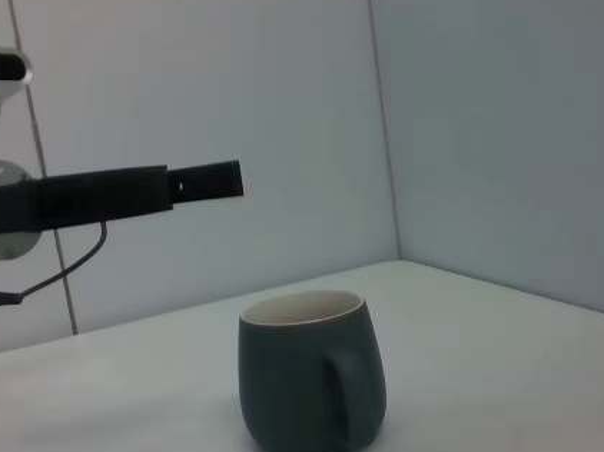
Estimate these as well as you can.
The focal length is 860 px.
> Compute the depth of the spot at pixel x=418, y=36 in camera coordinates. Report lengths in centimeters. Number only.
89.5
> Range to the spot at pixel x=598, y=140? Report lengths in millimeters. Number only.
690
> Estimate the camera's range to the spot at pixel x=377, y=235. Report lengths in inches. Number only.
39.9
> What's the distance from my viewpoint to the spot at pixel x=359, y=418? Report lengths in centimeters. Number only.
50.2
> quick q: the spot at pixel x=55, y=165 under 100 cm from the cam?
yes
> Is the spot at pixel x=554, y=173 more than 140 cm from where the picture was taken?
no
